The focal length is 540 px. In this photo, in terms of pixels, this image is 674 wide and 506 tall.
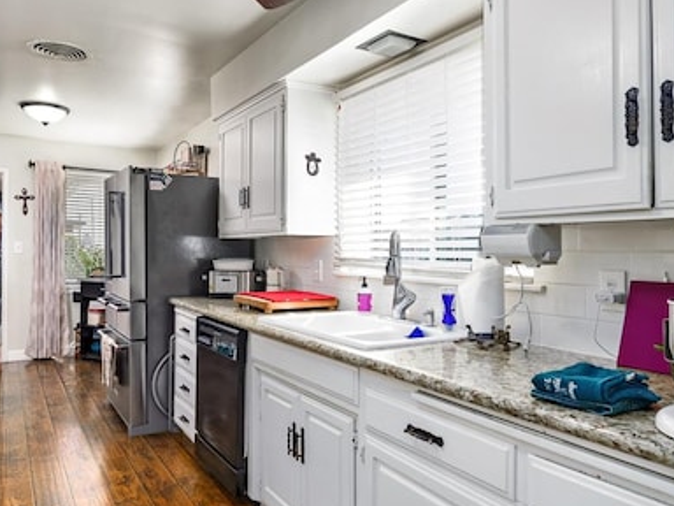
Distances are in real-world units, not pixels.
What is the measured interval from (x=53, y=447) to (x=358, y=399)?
2449mm

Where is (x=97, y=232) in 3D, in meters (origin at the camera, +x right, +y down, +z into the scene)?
(-2.87, -0.24, 6.22)

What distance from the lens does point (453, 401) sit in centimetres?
141

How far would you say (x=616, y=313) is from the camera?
1714 mm

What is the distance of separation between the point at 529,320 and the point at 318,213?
1.48m

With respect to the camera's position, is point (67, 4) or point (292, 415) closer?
point (292, 415)

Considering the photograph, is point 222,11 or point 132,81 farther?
point 132,81

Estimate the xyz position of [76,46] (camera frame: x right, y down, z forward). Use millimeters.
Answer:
(-1636, -1291, 3255)

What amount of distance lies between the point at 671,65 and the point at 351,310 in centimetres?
201

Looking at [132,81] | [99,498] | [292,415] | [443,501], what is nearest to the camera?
[443,501]

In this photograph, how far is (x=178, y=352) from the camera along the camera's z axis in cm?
345

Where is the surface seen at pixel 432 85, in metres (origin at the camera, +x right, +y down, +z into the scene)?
(0.43, -0.77, 2.49)

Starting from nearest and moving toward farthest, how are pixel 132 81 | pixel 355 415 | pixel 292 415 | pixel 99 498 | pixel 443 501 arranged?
1. pixel 443 501
2. pixel 355 415
3. pixel 292 415
4. pixel 99 498
5. pixel 132 81

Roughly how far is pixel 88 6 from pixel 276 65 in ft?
3.36

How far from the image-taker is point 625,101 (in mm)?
1385

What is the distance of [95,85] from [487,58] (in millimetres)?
3318

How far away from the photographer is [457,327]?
7.32 feet

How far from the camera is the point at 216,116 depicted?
383 cm

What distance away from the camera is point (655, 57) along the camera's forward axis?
133 cm

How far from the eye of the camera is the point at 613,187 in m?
1.42

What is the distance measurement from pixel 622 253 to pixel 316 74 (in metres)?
1.85

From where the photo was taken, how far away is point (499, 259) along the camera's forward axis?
5.95 ft

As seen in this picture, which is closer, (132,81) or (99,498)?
(99,498)
